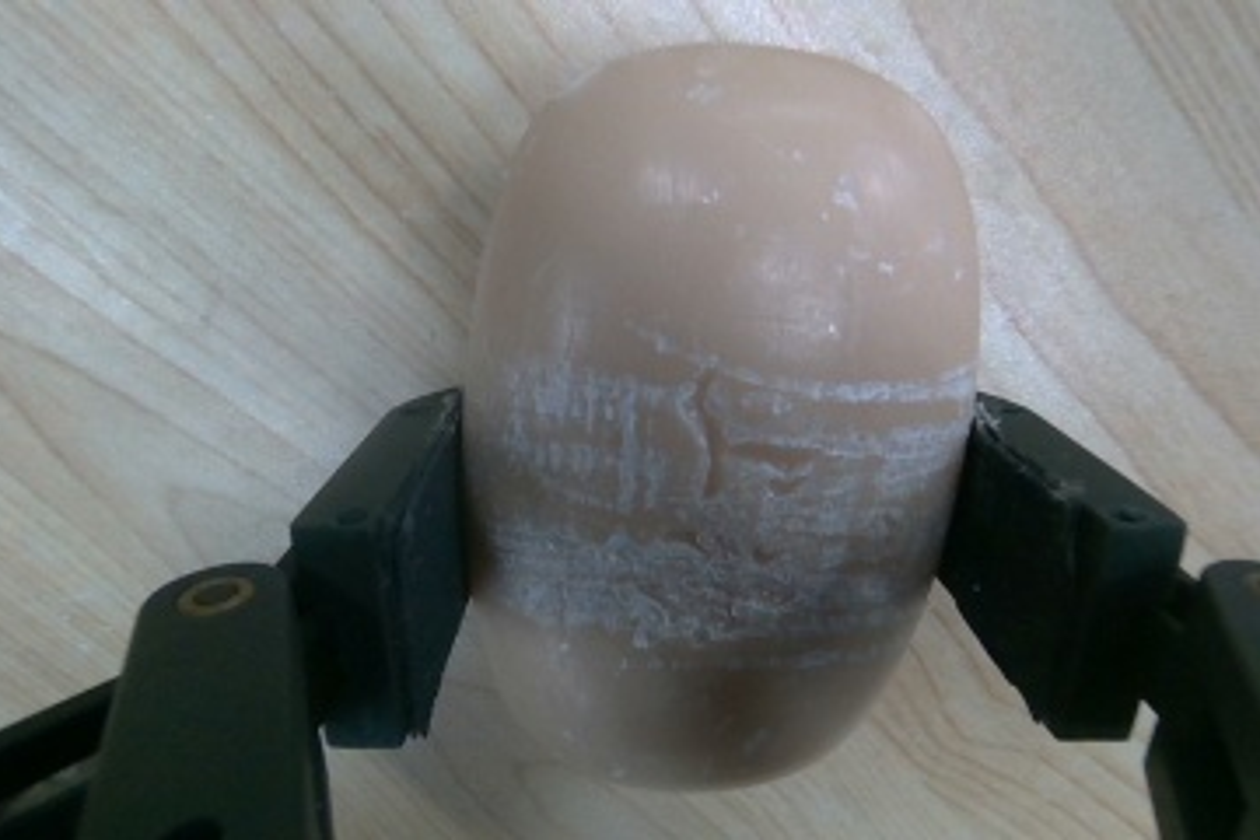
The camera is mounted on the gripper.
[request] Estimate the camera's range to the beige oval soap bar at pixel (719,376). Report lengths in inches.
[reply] Around 2.6 in.
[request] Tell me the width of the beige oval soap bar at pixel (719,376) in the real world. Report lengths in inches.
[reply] Best guess: 2.0 in.
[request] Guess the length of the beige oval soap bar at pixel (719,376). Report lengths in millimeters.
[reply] It's about 74 mm long.
